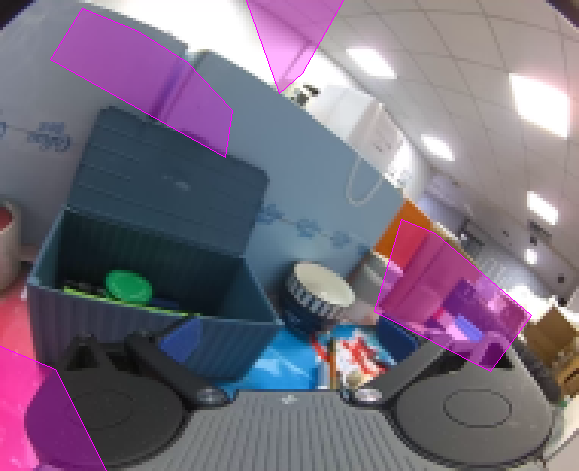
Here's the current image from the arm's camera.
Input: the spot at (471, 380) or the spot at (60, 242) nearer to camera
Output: spot at (471, 380)
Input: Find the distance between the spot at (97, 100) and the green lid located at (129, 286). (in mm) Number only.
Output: 187
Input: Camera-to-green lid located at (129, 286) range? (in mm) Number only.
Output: 219
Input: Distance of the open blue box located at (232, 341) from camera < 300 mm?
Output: Yep.
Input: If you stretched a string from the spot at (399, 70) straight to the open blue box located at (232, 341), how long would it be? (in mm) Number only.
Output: 3687
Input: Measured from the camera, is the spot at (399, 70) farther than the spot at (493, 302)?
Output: Yep.
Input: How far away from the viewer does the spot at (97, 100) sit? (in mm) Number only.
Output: 182
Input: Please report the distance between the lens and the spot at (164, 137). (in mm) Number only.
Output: 222
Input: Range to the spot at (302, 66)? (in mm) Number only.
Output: 3397
